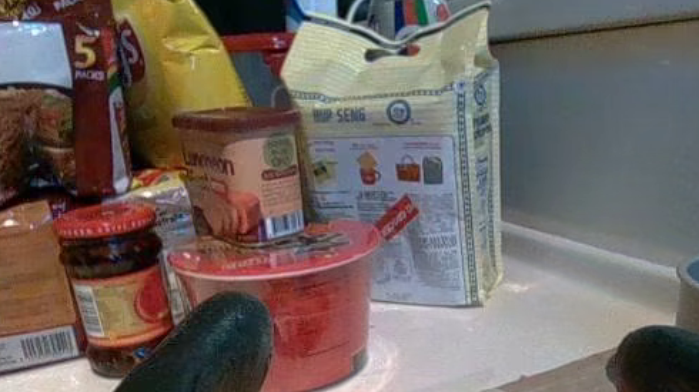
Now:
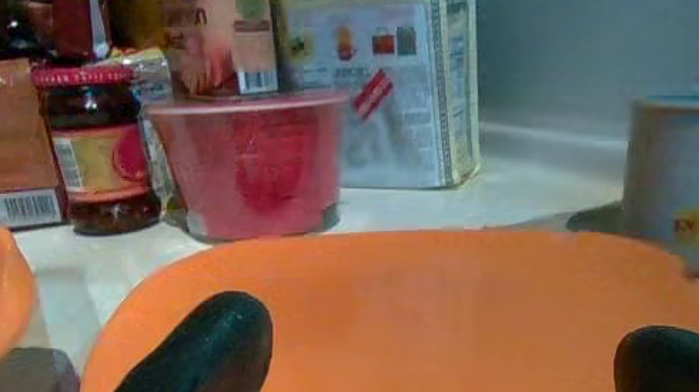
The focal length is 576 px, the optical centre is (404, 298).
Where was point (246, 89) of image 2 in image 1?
[273, 233]
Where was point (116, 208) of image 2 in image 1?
[138, 352]
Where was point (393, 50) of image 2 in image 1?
[418, 178]
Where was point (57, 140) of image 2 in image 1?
[78, 287]
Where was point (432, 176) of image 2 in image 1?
[458, 295]
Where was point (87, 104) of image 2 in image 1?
[111, 254]
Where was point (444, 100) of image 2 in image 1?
[470, 224]
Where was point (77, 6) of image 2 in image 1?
[99, 146]
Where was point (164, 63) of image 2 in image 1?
[185, 193]
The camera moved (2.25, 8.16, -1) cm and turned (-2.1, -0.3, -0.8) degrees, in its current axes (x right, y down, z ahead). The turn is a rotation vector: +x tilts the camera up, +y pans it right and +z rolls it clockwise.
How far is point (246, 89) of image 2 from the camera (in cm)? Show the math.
In image 1: (273, 233)
Lens distortion: small
With the camera's turn undone = (273, 233) rotated by (2.1, 0.3, 0.8) degrees = (277, 210)
Parallax in y = 210 - 89 = 121 px
Pixels from centre = 210 - 298 = -88 px
Depth = (focal length · move down - pixels from centre · move ahead) / parallax = (576 · 8.16 - (-88) · (-1)) / 121 = (4700.16 - 88) / 121 = 4612.16 / 121 = 38.1 cm
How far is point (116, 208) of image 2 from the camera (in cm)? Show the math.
In image 1: (138, 352)
Lens distortion: small
With the camera's turn undone = (138, 352) rotated by (2.1, 0.3, 0.8) degrees = (142, 327)
Parallax in y = 327 - 208 = 119 px
Pixels from centre = 327 - 298 = 29 px
Depth = (focal length · move down - pixels from centre · move ahead) / parallax = (576 · 8.16 - 29 · (-1)) / 119 = (4700.16 - (-29)) / 119 = 4729.16 / 119 = 39.7 cm
